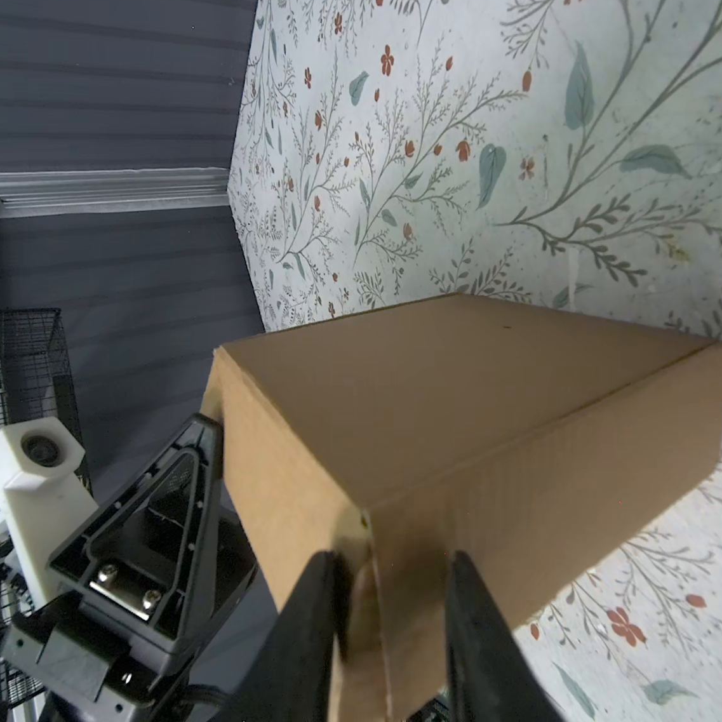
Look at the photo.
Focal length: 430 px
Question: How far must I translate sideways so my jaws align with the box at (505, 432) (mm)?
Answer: right by 26mm

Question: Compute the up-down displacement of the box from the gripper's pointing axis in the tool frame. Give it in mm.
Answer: up by 21mm

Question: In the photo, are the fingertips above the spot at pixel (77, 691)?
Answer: yes

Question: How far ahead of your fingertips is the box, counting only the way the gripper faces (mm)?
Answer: 22mm

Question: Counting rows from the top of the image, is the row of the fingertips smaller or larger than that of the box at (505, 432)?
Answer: larger

